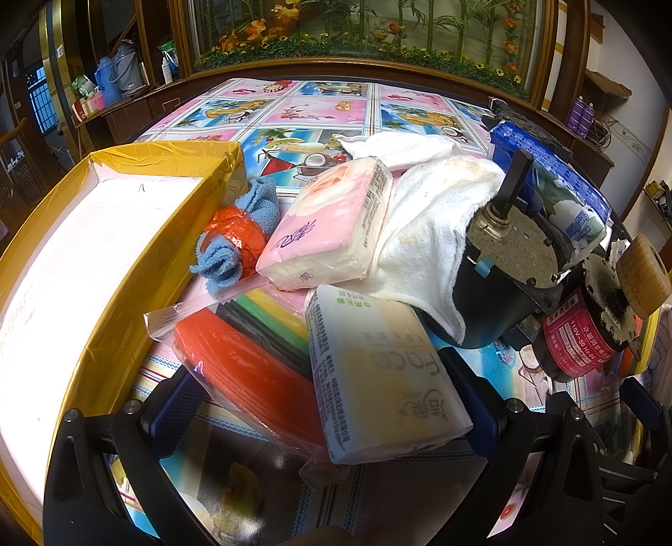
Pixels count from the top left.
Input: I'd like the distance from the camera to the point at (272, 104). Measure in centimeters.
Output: 33.3 cm.
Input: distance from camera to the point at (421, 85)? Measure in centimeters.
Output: 85.6 cm.
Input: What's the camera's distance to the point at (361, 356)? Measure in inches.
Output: 2.9 in.
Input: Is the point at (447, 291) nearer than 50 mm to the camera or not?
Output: No.
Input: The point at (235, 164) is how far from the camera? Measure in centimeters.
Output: 15.2 cm.
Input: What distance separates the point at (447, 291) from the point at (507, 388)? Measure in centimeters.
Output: 7.4 cm.
